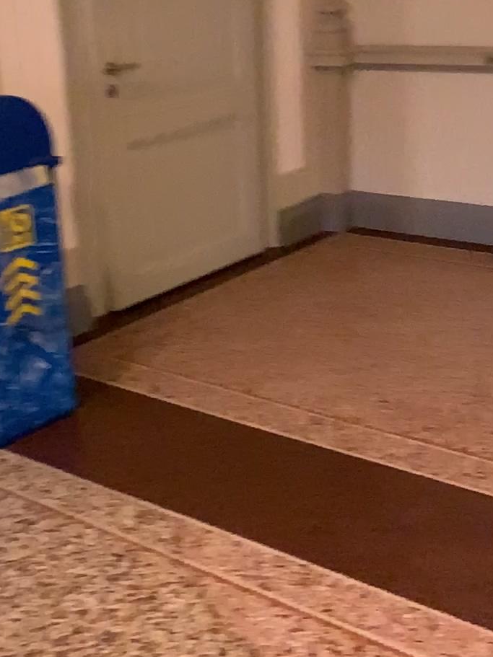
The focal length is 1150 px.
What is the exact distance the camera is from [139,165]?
187 inches

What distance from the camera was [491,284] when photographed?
4.79 meters

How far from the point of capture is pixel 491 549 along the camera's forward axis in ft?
9.50

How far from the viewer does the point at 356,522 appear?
3.05m

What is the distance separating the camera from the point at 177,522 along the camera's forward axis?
3.07m

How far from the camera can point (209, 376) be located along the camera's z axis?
3984 mm

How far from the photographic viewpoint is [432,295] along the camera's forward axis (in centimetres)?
470

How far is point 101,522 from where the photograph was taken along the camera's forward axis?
308 centimetres

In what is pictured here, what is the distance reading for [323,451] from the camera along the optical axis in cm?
343
